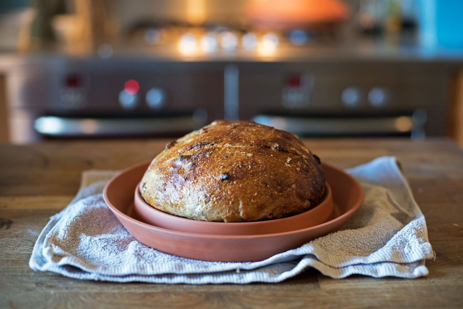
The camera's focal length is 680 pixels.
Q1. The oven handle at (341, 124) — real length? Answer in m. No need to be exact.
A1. Around 0.45 meters, longest side.

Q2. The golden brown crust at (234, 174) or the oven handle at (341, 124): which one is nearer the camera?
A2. the golden brown crust

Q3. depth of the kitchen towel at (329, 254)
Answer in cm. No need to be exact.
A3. Its depth is about 71 centimeters.

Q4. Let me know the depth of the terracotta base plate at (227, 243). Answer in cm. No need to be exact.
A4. Around 69 centimeters.

